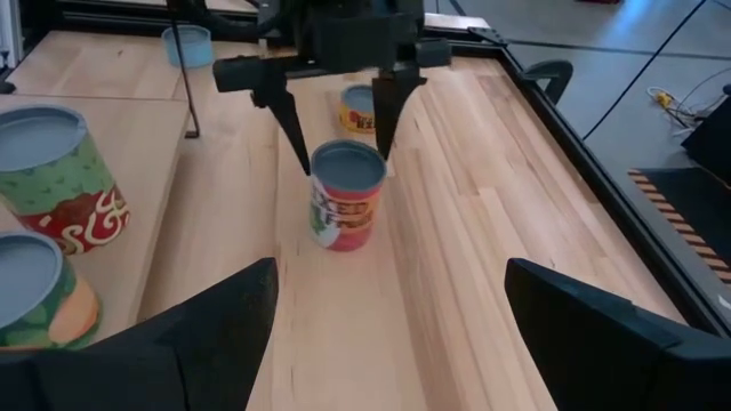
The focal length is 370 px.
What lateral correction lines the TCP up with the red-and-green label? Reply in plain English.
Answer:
About 25 millimeters to the left, I think.
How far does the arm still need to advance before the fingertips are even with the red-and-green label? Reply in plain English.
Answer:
That'd be 196 millimeters.
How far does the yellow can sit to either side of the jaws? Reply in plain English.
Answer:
Looks like 15 millimeters to the left.
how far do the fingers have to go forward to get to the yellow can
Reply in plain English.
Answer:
385 millimeters in the pointing direction.
